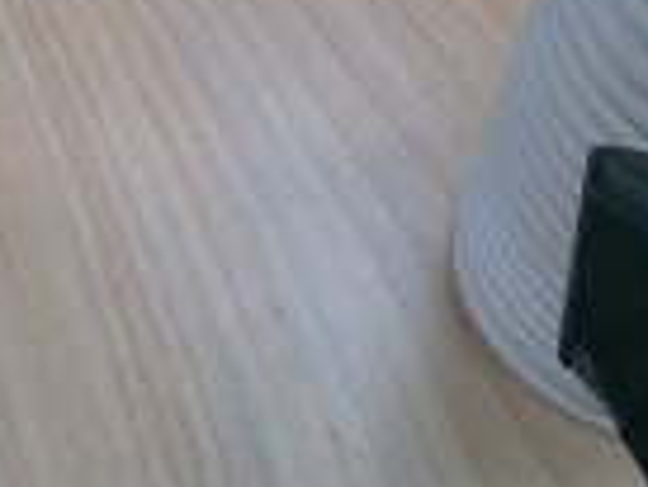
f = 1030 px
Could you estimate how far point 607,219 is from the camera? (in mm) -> ~97mm.
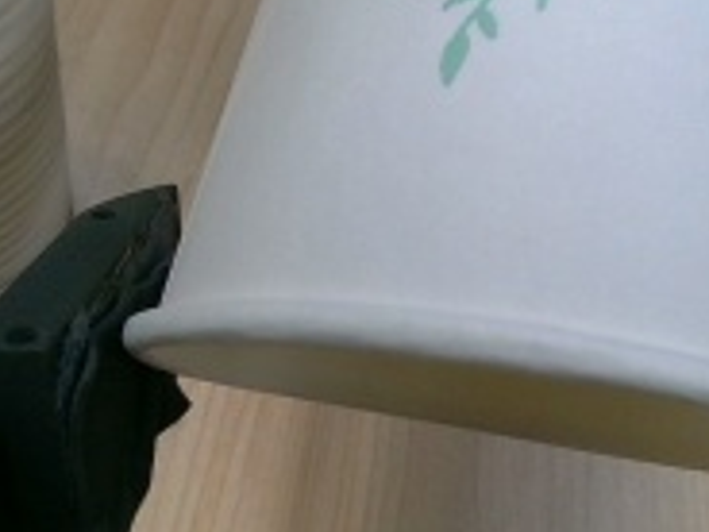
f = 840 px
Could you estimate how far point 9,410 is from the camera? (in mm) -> ~71mm.
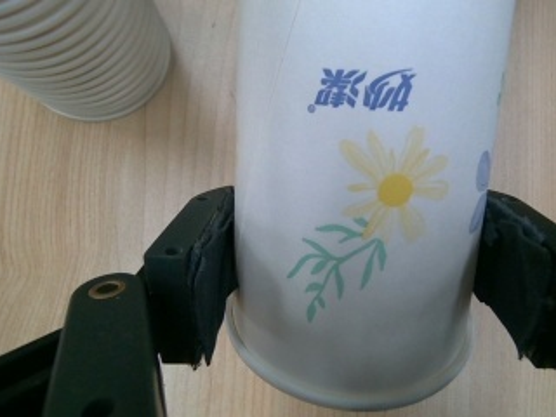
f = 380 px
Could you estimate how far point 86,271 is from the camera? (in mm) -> ~185mm.
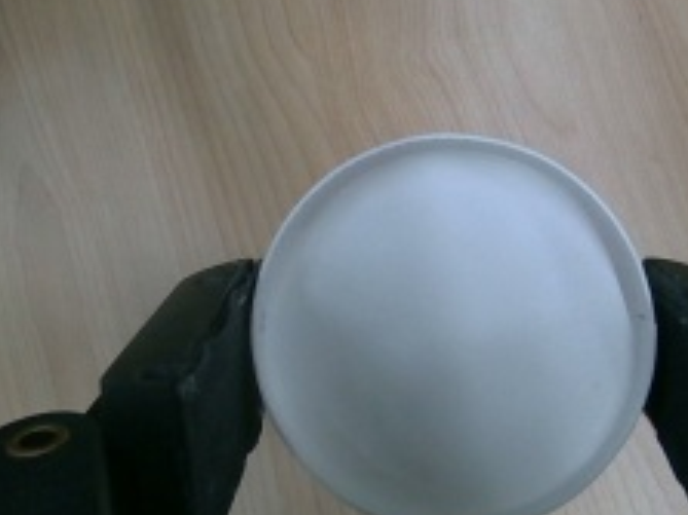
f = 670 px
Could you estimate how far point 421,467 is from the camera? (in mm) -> ~85mm.
